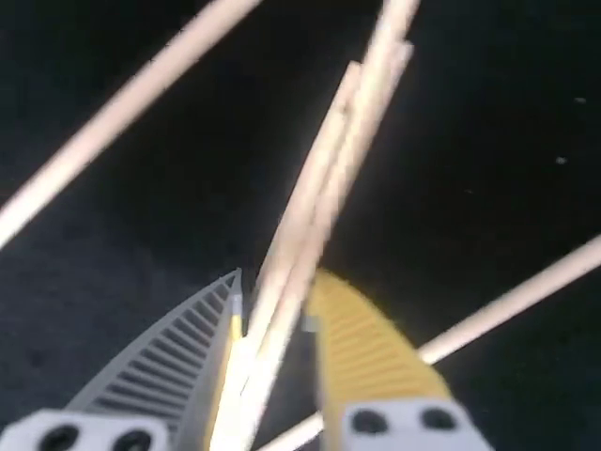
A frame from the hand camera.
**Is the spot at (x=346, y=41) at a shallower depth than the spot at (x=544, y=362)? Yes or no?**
Yes.

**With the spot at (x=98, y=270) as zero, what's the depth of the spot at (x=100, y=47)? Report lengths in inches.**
Approx. -0.8 in.

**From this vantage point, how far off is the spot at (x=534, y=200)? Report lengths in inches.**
Approx. 4.3 in.

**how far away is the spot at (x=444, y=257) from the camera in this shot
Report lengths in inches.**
Approx. 4.6 in.

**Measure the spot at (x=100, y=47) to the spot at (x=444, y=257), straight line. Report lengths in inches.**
Approx. 4.0 in.

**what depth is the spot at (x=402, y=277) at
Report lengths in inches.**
Approx. 4.7 in.

